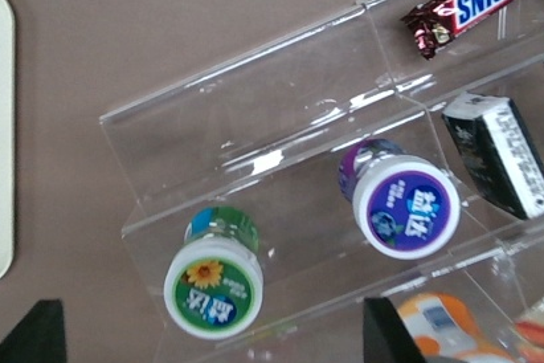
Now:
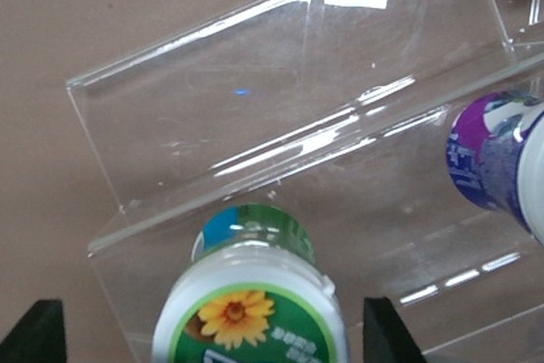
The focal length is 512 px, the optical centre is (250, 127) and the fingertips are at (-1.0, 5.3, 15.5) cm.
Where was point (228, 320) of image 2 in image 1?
[201, 275]
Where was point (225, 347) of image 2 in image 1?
[200, 288]
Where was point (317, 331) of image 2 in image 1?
[245, 280]
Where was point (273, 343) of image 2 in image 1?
[223, 286]
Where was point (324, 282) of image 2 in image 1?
[250, 256]
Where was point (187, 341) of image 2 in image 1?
[181, 284]
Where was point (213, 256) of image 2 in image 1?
[195, 242]
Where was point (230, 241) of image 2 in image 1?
[206, 232]
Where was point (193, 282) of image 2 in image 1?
[184, 256]
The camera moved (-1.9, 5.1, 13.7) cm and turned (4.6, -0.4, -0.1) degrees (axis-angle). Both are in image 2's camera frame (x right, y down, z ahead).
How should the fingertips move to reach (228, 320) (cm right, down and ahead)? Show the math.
Same point in image 1: (201, 275)
Lens distortion: small
With the camera's turn undone = (201, 275) rotated by (-4.6, 0.4, 0.1) degrees = (203, 320)
Parallax in x = 203 - 228 = -25 px
Pixels from centre = 203 - 250 = -47 px
Depth = (focal length * move right - pixels from centre * move ahead) / parallax = (512 * (-1.9) - (-47) * 13.7) / (-25) = (-972.8 - (-643.9)) / (-25) = -328.9 / (-25) = 13.2 cm
Right of the camera = (x - centre x) * depth / focal length = (228 - 250) * 13.2 / 512 = -0.6 cm
Down from the camera = (y - centre y) * depth / focal length = (320 - 127) * 13.2 / 512 = 5.0 cm
Offset = (right, down, depth) - fingertips = (-0.6, 5.0, 13.2) - (-1.0, 5.3, 15.5) = (0.4, -0.3, -2.3) cm
If I closed now, would that point be between the fingertips? yes
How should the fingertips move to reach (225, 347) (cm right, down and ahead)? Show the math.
Same point in image 1: (200, 288)
Lens distortion: small
With the camera's turn undone = (200, 288) rotated by (-4.6, 0.4, 0.1) degrees = (202, 334)
Parallax in x = 202 - 225 = -23 px
Pixels from centre = 202 - 250 = -48 px
Depth = (focal length * move right - pixels from centre * move ahead) / parallax = (512 * (-1.9) - (-48) * 13.7) / (-23) = (-972.8 - (-657.6)) / (-23) = -315.2 / (-23) = 13.7 cm
Right of the camera = (x - centre x) * depth / focal length = (225 - 250) * 13.7 / 512 = -0.7 cm
Down from the camera = (y - centre y) * depth / focal length = (347 - 127) * 13.7 / 512 = 5.9 cm
Offset = (right, down, depth) - fingertips = (-0.7, 5.9, 13.7) - (-1.0, 5.3, 15.5) = (0.3, 0.6, -1.8) cm
If I closed now, would that point be between the fingertips? yes
